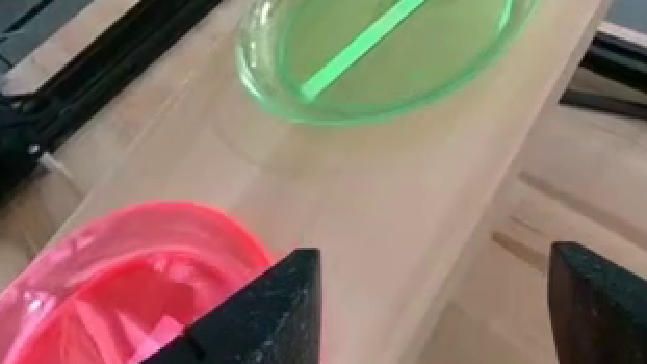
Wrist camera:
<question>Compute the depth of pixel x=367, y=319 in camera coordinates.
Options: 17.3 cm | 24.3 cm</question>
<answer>24.3 cm</answer>
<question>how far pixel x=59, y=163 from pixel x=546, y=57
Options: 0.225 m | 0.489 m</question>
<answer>0.489 m</answer>
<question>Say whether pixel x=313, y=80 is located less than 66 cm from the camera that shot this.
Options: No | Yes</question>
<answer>Yes</answer>
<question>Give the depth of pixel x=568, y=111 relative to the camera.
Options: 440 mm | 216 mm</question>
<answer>440 mm</answer>
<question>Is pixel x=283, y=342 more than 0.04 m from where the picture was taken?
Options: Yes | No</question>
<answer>Yes</answer>
